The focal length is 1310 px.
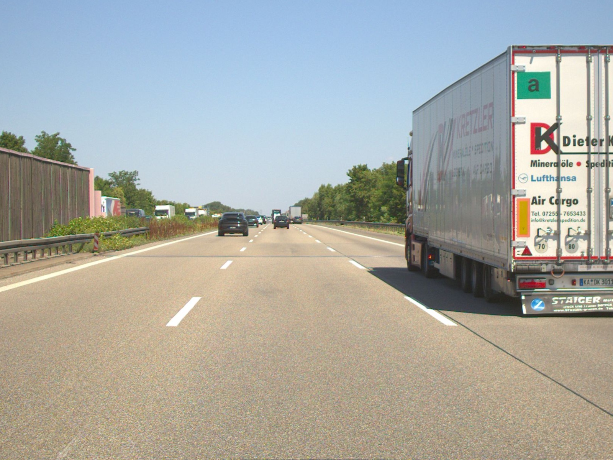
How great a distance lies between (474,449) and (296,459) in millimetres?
1226

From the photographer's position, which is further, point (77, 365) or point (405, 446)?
point (77, 365)

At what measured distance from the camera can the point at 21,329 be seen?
55.8 feet

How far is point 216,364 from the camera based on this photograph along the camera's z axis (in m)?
13.3

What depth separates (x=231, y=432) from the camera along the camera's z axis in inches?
368

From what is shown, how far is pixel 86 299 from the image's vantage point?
887 inches

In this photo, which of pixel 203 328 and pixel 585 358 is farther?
pixel 203 328

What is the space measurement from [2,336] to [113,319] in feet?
8.88

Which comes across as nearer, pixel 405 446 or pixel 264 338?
pixel 405 446

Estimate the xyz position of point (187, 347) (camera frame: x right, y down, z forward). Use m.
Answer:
(-1.36, 1.33, 14.92)

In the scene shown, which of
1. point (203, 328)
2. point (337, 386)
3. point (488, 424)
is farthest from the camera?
point (203, 328)

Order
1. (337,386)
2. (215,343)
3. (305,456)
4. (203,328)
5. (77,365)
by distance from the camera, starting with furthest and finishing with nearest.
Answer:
(203,328) → (215,343) → (77,365) → (337,386) → (305,456)

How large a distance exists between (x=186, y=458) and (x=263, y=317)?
1071 cm

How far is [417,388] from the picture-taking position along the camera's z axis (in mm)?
11474

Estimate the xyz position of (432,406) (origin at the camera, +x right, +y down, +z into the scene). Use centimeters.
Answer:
(101, 140, 1052)

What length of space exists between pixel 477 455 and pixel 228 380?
13.4 feet

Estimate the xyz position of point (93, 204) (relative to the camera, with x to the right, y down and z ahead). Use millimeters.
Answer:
(-9163, -1084, 56412)

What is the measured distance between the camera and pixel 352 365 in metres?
13.3

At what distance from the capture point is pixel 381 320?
18812 mm

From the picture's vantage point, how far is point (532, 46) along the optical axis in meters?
18.0

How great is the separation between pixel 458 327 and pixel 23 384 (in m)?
7.54

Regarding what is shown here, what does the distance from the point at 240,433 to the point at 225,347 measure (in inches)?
233

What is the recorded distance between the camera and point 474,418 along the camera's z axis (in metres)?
9.92
